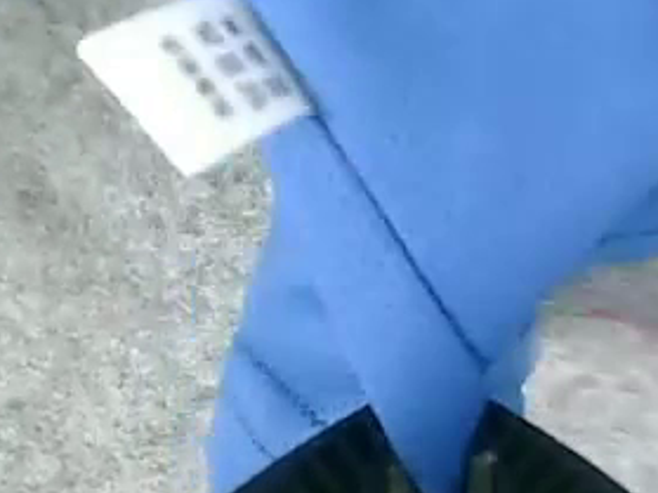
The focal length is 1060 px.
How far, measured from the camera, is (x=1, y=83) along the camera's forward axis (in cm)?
18.0

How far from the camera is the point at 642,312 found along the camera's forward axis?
174 mm

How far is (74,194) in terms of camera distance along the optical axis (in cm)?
18.9

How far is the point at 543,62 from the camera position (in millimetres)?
137

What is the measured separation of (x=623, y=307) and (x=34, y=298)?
0.345 ft

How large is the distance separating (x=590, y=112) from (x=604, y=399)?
0.067 meters

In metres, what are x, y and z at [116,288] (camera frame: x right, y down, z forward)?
(-0.037, 0.008, 0.198)

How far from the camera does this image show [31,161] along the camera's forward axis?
0.187m

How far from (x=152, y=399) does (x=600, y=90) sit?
0.366ft

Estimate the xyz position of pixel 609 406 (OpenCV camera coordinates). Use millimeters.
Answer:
(50, 29, 187)

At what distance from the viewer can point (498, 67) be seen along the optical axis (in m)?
0.137

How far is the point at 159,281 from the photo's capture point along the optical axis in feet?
0.639

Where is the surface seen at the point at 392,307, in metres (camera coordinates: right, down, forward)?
(0.008, 0.007, 0.130)

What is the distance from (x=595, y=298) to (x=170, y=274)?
0.074m

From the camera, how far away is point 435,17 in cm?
13.2

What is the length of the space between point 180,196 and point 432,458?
0.074 metres

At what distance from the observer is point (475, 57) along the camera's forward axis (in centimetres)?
13.5
